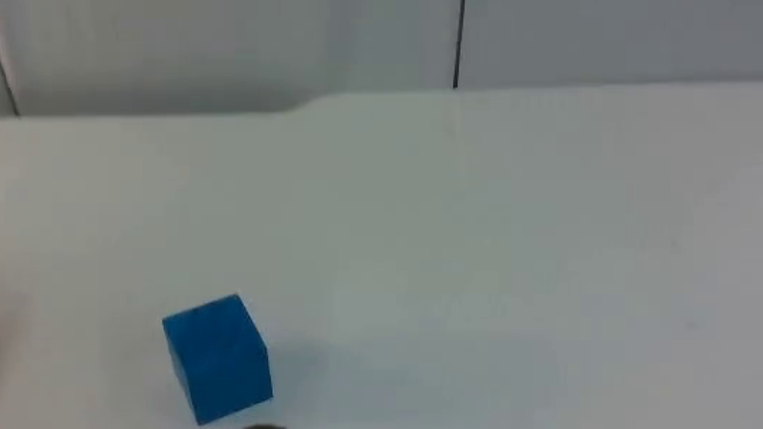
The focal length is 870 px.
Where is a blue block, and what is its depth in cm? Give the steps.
Pixel: (220, 355)
Edges: (200, 306), (239, 409)
Span in the image = √((239 - 200)² + (409 - 306)²) = 110 px
True span ≈ 6.6 cm
Distance from the camera = focal length · true span / span in the image = 870 · 6.6 / 110 = 52.2 cm
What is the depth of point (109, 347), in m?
0.574
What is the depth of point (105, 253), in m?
0.641
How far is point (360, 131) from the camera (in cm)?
73.3
